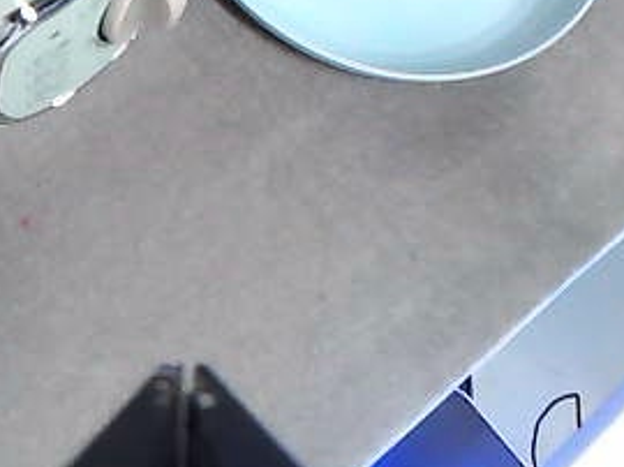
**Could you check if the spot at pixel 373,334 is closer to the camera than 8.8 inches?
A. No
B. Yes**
A

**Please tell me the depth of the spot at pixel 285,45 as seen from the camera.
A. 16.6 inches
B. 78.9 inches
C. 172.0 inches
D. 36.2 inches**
A

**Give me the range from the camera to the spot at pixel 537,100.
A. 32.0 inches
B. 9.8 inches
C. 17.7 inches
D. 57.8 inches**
C

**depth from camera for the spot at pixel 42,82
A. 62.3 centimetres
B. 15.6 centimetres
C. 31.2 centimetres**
C

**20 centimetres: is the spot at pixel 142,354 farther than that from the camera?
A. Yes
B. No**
A

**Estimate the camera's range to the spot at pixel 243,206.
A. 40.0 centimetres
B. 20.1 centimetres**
A

